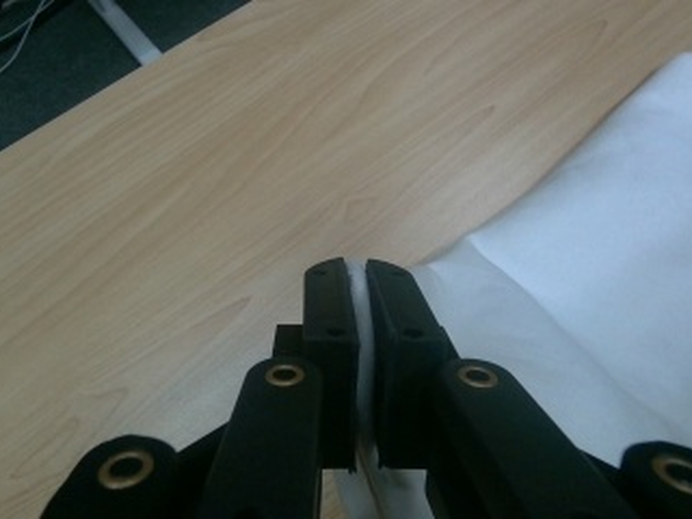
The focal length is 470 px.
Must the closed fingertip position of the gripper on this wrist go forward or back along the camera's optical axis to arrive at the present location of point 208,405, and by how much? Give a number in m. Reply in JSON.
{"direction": "forward", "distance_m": 0.095}

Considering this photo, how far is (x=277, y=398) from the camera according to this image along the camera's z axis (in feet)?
0.211

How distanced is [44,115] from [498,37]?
4.682ft

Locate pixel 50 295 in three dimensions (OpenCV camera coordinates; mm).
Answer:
(-159, 19, 240)

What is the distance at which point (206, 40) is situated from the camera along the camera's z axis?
0.325 m

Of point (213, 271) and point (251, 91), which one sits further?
point (251, 91)

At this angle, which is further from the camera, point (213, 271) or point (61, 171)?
point (61, 171)

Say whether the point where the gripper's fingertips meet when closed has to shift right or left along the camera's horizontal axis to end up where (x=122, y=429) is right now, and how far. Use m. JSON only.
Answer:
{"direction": "left", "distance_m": 0.102}

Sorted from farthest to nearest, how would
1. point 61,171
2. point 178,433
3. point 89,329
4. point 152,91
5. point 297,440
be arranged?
point 152,91, point 61,171, point 89,329, point 178,433, point 297,440

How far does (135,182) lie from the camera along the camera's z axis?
27.1 cm

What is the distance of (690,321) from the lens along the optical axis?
213mm

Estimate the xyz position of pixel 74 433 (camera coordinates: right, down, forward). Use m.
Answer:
(-0.126, 0.081, 0.206)

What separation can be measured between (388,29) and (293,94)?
8.0cm

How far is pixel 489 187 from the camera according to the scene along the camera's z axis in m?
0.252

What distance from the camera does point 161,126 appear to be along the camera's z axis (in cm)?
29.0

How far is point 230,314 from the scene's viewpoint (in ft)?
0.749

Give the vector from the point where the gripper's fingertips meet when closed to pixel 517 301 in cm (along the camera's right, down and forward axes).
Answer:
(7.8, 1.2, 10.6)

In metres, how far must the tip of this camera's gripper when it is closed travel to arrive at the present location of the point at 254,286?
0.130

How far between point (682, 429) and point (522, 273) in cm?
8.5

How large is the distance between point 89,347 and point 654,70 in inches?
13.51

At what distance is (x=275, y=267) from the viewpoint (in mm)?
239

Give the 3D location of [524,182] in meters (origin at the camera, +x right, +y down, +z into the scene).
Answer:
(0.092, -0.040, 0.252)

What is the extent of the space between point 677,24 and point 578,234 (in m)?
0.166

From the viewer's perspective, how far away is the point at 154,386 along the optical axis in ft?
0.704

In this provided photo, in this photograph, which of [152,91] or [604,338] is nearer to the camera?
[604,338]

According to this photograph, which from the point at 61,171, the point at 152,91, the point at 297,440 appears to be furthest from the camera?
the point at 152,91

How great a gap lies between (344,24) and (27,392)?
0.292 m
